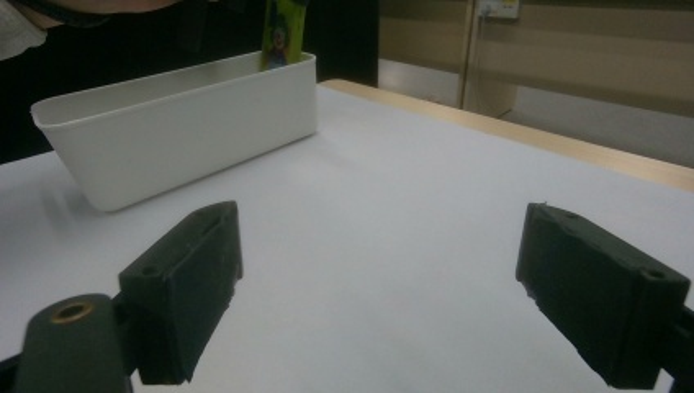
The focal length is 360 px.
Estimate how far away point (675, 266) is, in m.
0.244
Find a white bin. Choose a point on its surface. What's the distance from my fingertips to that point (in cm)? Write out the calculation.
Where the fingertips would meet: pixel (374, 223), depth ≈ 11.2 cm
White bin: pixel (143, 135), depth ≈ 32.3 cm
Ahead = object depth - fingertip depth = 32.3 - 11.2 = 21.1 cm
Right of the fingertips ≈ -19.4 cm
Down from the fingertips ≈ -6.6 cm
Total distance = √(ahead² + right² + down²) = √(21.1² + (-19.4)² + (-6.6)²) = 29.4 cm
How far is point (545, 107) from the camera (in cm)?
217.0
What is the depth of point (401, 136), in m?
0.440
